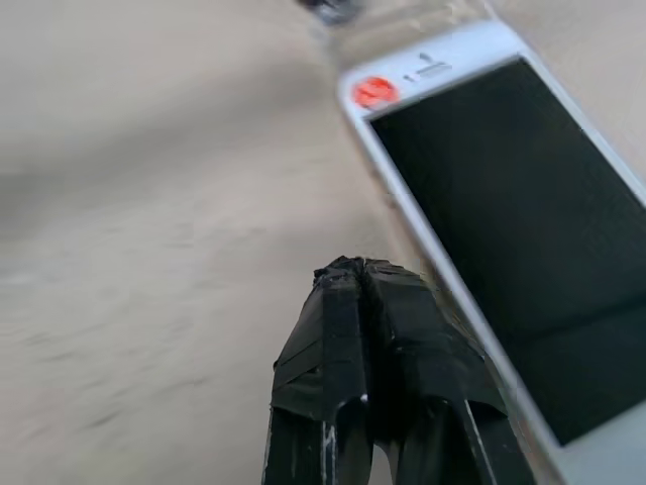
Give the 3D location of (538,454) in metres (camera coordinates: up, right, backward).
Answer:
(-0.047, 0.049, -0.088)

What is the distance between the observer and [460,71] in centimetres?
12.5

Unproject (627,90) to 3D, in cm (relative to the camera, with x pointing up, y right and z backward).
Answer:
(4.7, 9.7, -12.3)

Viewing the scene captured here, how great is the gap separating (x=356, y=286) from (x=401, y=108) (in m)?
0.068

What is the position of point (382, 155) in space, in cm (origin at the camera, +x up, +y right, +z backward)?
(2.6, 1.9, -11.7)

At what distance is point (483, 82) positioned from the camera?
0.406 feet

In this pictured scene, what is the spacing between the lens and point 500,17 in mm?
137

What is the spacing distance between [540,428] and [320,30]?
13.6 cm

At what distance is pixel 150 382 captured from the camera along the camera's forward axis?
9.9cm

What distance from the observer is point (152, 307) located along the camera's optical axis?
0.107 m

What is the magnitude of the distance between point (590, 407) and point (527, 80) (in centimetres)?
9.5

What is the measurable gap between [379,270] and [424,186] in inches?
1.53

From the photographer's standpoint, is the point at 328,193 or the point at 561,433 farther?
the point at 328,193

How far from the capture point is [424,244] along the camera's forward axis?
0.352 feet

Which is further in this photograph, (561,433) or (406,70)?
(406,70)

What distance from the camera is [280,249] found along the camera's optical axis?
0.113 metres

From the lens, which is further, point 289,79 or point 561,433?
point 289,79

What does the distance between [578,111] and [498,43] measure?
0.110 feet

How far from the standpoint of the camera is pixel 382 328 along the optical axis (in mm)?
67

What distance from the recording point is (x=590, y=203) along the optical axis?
4.28 inches
